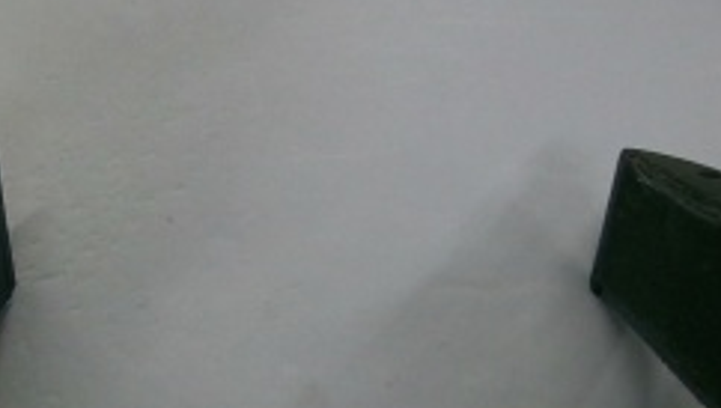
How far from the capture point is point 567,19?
0.426 ft

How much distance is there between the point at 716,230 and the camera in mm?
75

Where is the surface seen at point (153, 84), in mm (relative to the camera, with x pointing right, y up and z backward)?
(-37, 21, -110)

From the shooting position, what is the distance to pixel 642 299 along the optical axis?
0.088 meters

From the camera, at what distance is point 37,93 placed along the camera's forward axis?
10.6cm

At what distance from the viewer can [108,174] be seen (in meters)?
0.103

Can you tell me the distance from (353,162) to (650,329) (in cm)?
4.9

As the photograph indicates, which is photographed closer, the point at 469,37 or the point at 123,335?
the point at 123,335

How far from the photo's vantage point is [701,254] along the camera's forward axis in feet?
0.254

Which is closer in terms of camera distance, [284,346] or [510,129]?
[284,346]

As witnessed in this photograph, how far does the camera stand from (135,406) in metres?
0.089

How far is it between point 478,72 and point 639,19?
0.036 m

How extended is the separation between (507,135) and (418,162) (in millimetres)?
17

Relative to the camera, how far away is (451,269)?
0.105 m

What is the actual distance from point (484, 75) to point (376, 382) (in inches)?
2.31

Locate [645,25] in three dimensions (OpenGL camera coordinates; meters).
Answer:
(0.054, 0.034, -0.132)

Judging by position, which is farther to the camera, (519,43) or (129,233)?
(519,43)

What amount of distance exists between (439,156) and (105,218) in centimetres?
5.7

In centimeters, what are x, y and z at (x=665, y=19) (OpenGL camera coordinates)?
(5.8, 3.6, -13.3)

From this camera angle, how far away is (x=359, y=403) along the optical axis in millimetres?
94

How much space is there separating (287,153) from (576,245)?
49 mm
